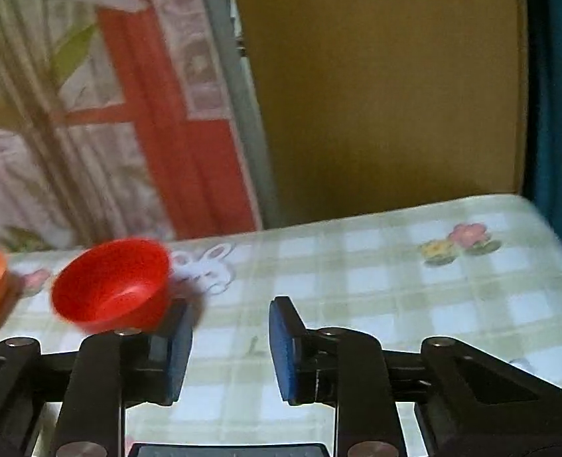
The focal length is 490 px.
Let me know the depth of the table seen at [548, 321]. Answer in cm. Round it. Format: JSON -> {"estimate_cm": 36}
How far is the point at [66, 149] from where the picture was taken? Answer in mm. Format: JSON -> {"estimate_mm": 531}
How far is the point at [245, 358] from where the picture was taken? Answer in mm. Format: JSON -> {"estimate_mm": 391}
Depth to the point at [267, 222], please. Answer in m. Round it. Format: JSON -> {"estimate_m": 0.57}
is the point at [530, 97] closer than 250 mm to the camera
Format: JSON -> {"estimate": false}
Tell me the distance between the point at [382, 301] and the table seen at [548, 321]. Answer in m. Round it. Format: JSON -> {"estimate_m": 0.14}
